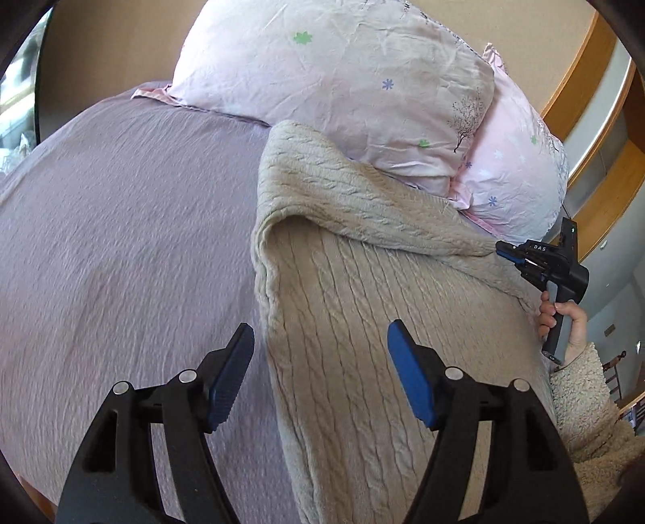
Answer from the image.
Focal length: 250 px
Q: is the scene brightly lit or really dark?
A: brightly lit
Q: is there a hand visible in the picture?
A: yes, there is
Q: Distance from camera: which is greater, pixel (229, 290) or pixel (497, 310)?
A: Pixel (497, 310) lies farther out.
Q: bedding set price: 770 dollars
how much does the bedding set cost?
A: the bedding set costs 770 dollars.
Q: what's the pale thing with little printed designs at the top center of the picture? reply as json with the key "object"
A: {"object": "pillow"}
